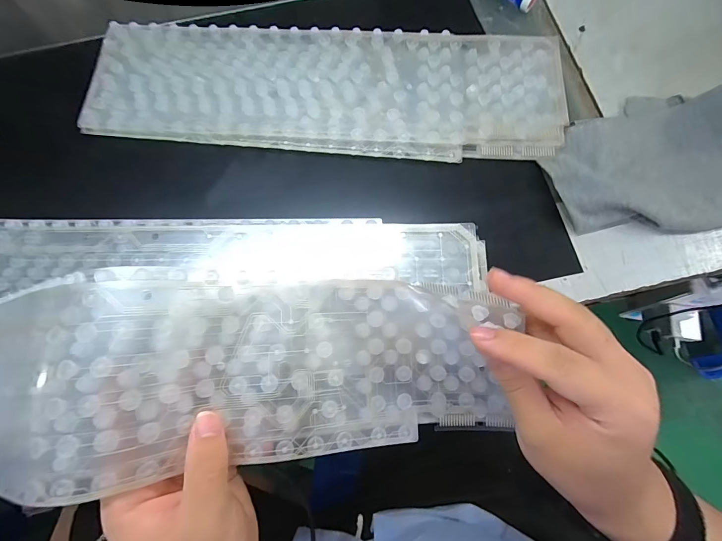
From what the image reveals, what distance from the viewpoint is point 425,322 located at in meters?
0.229

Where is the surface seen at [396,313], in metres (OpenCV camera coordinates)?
(0.025, 0.030, 0.235)

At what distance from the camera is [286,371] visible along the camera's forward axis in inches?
8.61

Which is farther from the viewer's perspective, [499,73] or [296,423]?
[499,73]

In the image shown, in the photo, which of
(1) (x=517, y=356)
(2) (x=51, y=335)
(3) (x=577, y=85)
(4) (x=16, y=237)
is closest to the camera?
(1) (x=517, y=356)

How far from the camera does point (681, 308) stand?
2.035 ft

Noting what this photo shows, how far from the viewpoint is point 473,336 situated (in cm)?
18.0

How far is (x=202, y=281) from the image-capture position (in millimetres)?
215

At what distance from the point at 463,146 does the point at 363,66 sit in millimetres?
115

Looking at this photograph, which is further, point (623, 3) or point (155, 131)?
point (623, 3)

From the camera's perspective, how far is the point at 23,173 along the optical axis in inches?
13.61

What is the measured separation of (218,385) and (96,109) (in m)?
0.273

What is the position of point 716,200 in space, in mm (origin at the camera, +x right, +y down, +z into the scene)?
(267, -53, 253)

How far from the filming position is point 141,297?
19.7 centimetres

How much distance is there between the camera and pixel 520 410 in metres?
0.187

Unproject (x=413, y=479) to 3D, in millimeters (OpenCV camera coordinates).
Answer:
(72, 288, 462)

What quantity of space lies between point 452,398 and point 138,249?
0.860ft

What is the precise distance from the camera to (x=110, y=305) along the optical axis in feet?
0.629

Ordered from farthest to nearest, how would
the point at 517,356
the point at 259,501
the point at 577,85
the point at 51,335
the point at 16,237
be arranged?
1. the point at 259,501
2. the point at 577,85
3. the point at 16,237
4. the point at 51,335
5. the point at 517,356

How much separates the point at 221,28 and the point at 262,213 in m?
0.193

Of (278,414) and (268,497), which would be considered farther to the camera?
(268,497)

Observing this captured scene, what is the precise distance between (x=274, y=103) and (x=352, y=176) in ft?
0.311

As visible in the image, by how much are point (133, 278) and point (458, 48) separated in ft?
1.037
